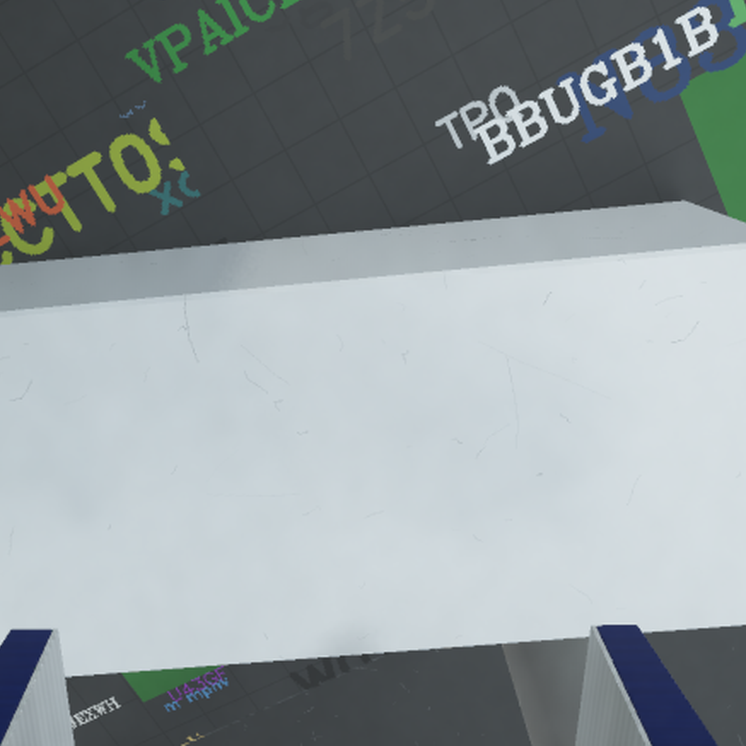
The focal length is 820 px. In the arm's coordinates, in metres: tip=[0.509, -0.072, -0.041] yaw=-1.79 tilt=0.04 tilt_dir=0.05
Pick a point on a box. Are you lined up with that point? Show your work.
Box: pixel (333, 439)
Going straight down, the gripper lands at: (326, 531)
Error right in the picture ≈ 0.001 m
Error up in the picture ≈ 0.017 m
Picture right, in the arm's axes = (cos(yaw), sin(yaw)) = (cos(-1.79), sin(-1.79)) = (-0.217, -0.976)
Picture up, in the arm's axes = (-sin(yaw), cos(yaw)) = (0.976, -0.217)
Move = error right × picture right + error up × picture up = 0.001 × (-0.217, -0.976) + 0.017 × (0.976, -0.217) = (0.016, -0.005) m
New position = tip + move = (0.509, -0.072) + (0.016, -0.005) = (0.525, -0.077) m
Length of the move = √(0.016² + (-0.005)²) = 0.017 m
Lined up (within 0.02 m)? 0.017 < 0.02, so yes
